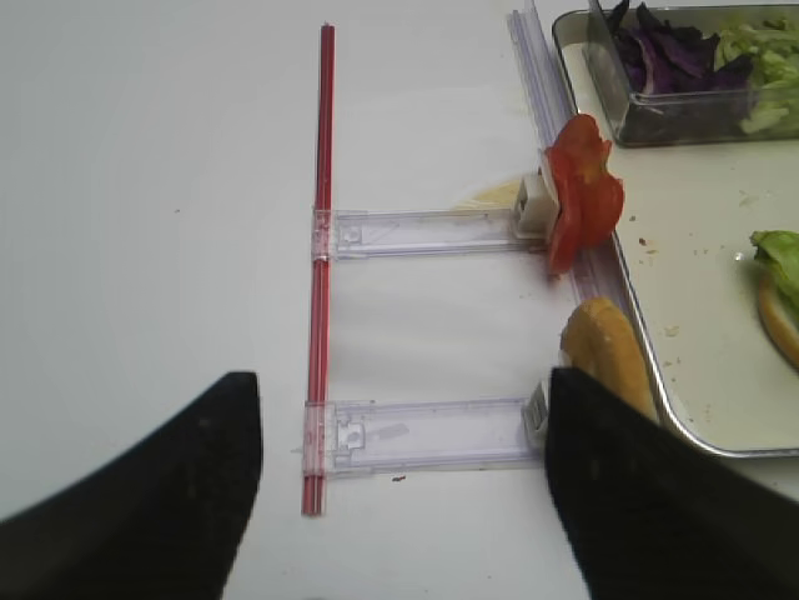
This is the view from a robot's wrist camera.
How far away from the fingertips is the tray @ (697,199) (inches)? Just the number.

14.5

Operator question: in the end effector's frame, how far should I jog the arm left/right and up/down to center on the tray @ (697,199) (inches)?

8.0 right, 1.5 down

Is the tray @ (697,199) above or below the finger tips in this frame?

above

